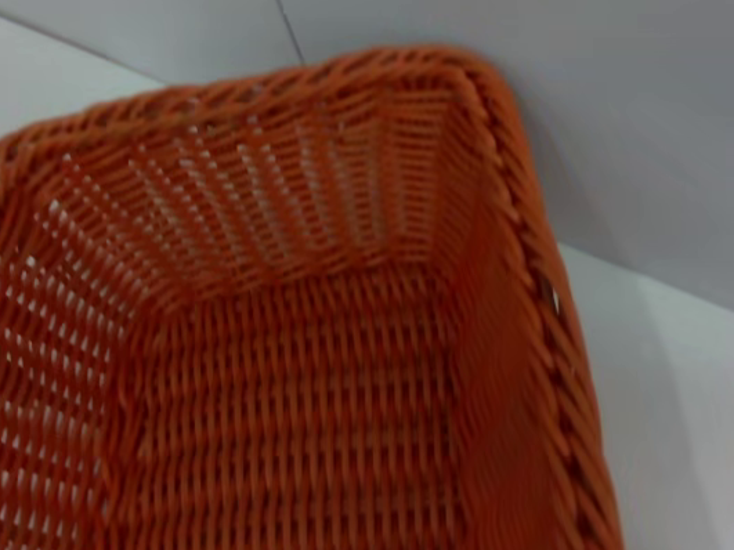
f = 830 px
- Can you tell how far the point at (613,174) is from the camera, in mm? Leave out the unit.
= 296
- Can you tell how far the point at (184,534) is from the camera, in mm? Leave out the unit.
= 326
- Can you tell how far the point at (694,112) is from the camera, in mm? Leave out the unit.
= 248
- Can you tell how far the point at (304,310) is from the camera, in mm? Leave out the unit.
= 374
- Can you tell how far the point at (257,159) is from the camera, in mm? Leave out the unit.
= 325
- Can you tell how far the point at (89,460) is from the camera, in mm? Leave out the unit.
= 346
